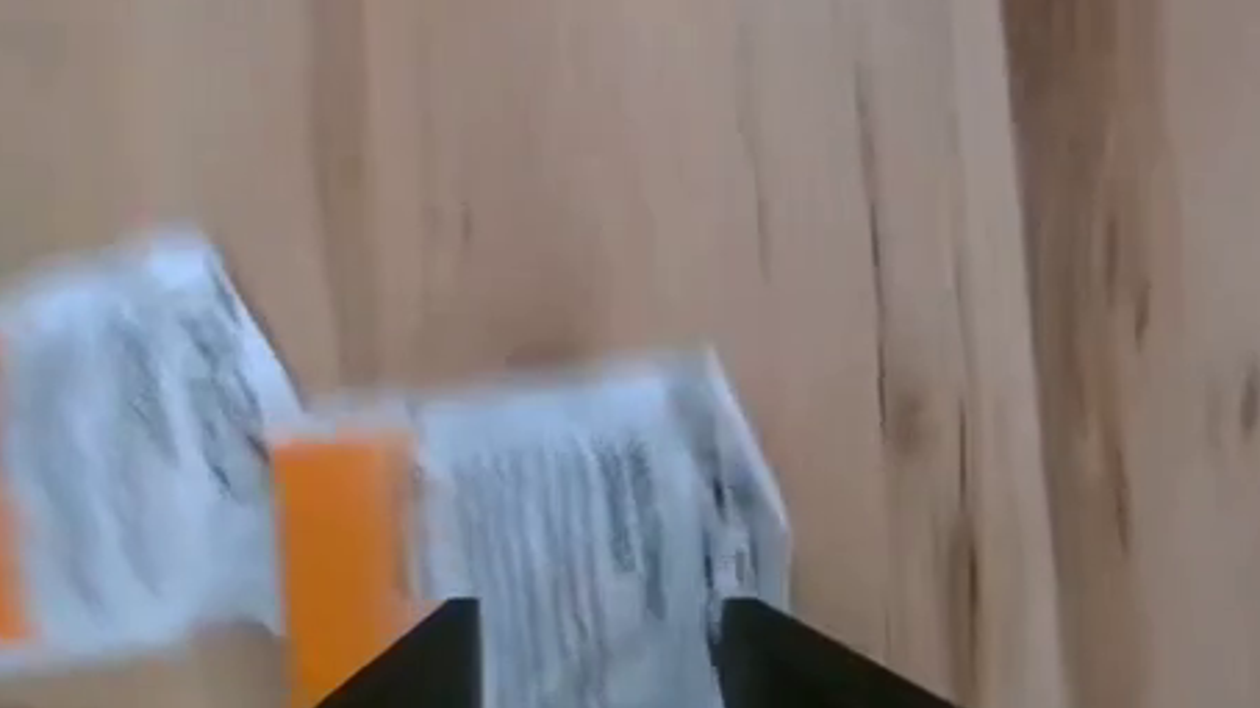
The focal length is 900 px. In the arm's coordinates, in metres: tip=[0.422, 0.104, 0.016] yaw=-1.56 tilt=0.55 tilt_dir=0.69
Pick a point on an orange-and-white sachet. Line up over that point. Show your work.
Orange-and-white sachet: at (542, 578)
Where the gripper would land: (640, 621)
Error right in the image ≈ -0.014 m
Error up in the image ≈ 0.006 m
Image right, in the arm's axes = (cos(yaw), sin(yaw)) = (cos(-1.56), sin(-1.56)) = (0.011, -1.000)
Image up, in the arm's axes = (-sin(yaw), cos(yaw)) = (1.000, 0.011)
Move = error right × image right + error up × image up = -0.014 × (0.011, -1.000) + 0.006 × (1.000, 0.011) = (0.006, 0.014) m
New position = tip + move = (0.422, 0.104) + (0.006, 0.014) = (0.428, 0.118) m
Distance to move = √(0.006² + 0.014²) = 0.015 m
Already lined up (within 0.02 m)? 0.015 < 0.02, so yes
